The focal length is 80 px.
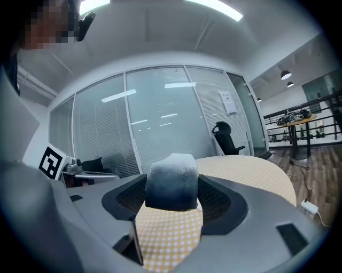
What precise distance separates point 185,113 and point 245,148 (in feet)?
4.45

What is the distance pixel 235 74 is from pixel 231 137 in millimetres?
1826

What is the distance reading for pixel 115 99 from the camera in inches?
40.00

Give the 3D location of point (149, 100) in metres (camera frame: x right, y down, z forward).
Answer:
(-0.308, -0.513, 1.080)

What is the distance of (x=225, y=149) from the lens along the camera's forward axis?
0.85 meters

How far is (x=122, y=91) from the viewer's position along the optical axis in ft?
3.41

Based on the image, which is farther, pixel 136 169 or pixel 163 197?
pixel 136 169

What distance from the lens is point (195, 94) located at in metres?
1.20

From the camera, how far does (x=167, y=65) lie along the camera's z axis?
46.39 inches

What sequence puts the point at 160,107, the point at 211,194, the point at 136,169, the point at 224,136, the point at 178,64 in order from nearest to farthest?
the point at 211,194
the point at 224,136
the point at 136,169
the point at 160,107
the point at 178,64

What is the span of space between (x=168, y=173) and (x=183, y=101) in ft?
4.00

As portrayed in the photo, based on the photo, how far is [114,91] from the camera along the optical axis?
1024 mm

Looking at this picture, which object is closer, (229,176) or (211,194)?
(211,194)

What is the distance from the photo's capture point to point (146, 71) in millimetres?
1132

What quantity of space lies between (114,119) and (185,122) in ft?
3.33

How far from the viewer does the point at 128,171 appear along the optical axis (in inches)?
37.59

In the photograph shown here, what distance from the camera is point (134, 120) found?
102.2cm

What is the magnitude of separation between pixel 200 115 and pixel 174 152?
2.239ft

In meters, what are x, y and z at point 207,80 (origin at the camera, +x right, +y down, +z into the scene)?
(0.699, -1.063, 1.288)

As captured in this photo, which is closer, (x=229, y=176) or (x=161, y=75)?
(x=229, y=176)

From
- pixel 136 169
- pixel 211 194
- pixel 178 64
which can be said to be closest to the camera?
pixel 211 194

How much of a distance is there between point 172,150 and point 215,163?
21.43 inches

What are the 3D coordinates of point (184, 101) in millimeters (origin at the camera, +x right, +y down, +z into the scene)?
(198, -525, 1153)
